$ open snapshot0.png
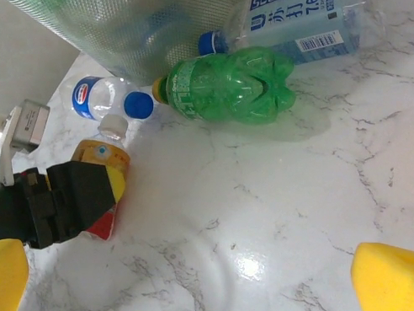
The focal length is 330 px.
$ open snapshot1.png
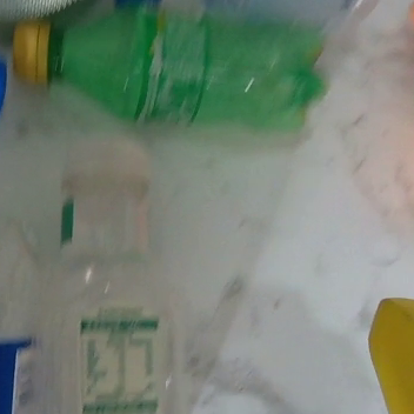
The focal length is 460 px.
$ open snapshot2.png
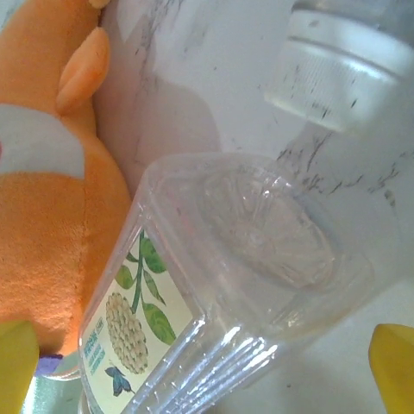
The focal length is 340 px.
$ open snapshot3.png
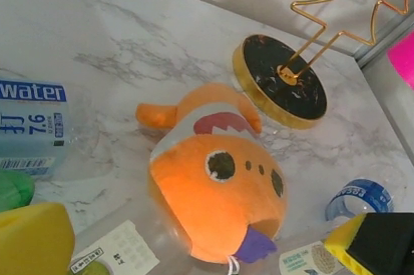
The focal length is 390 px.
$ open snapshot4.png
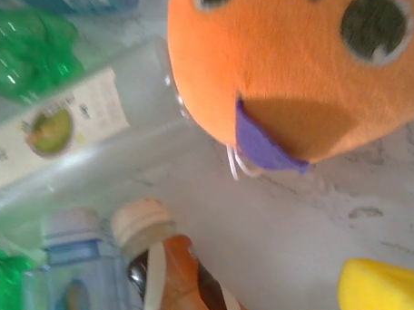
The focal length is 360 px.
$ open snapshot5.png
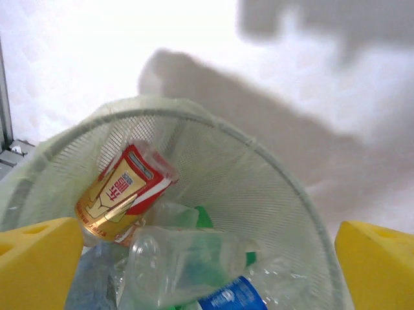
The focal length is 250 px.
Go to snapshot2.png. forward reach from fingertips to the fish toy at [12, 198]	4.5 cm.
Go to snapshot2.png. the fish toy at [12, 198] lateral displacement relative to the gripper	Left by 7.1 cm.
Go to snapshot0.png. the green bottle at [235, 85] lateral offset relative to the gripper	Right by 3.3 cm.
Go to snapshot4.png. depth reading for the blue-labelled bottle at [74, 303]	17.3 cm.
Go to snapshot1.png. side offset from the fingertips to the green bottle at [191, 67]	Right by 1.5 cm.
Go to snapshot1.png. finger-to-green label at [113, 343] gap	7.5 cm.
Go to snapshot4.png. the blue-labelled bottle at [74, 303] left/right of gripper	Left.
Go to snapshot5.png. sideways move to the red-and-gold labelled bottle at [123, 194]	Left by 8.1 cm.
